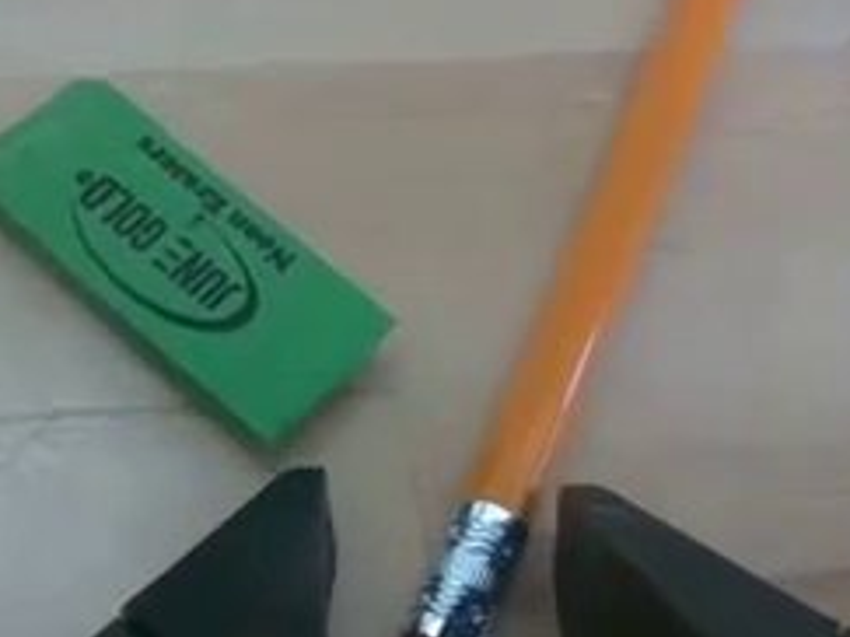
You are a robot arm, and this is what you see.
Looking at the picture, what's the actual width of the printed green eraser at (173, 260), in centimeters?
1.8
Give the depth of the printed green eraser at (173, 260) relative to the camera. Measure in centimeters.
10.4
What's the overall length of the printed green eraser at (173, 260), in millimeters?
39
